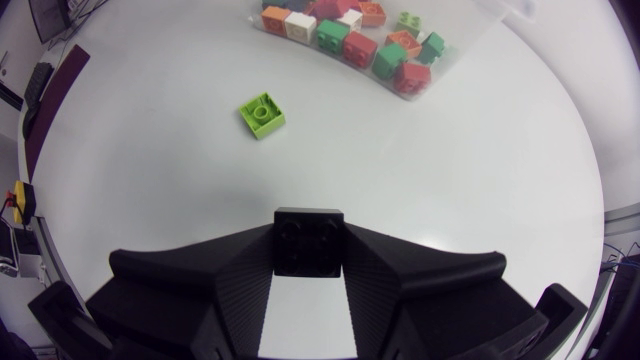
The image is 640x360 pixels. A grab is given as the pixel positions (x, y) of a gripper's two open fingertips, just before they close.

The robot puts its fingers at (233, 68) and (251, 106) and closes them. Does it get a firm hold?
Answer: No

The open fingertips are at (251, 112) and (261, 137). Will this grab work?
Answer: No

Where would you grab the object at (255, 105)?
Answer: [[240, 135], [287, 105]]

